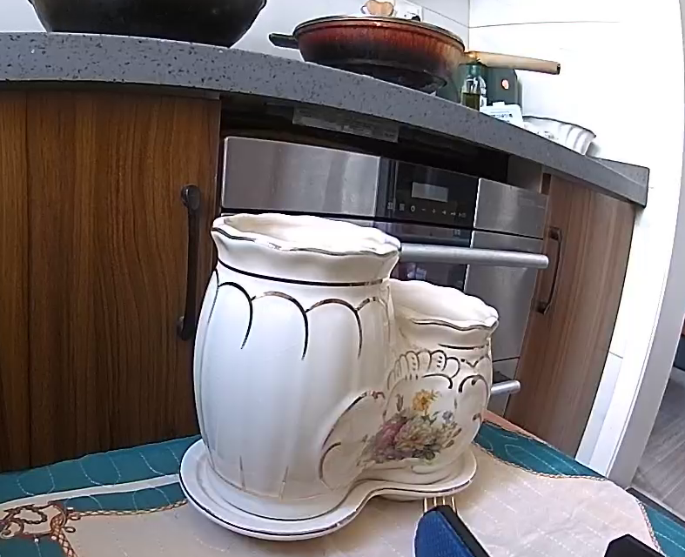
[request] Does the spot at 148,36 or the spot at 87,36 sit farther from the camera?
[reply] The spot at 148,36
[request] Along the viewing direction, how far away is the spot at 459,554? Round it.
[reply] 9 cm
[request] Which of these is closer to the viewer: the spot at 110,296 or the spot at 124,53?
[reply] The spot at 124,53
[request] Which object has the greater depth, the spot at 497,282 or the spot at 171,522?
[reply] The spot at 497,282
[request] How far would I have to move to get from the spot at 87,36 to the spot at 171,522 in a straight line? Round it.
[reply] 38 cm
